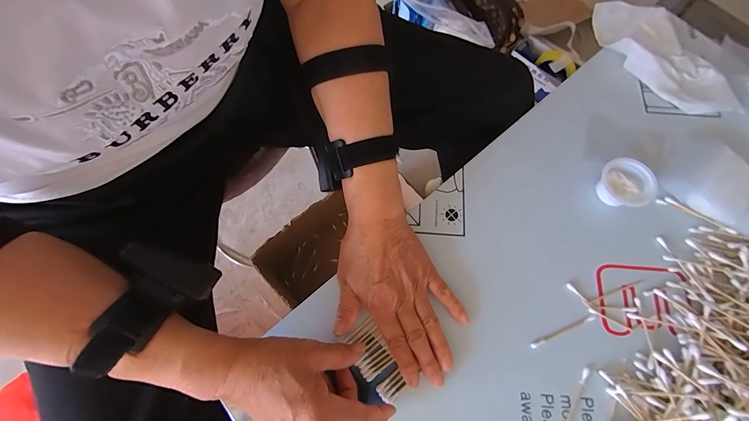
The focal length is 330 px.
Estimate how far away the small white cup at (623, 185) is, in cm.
35.7
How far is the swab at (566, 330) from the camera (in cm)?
32.3
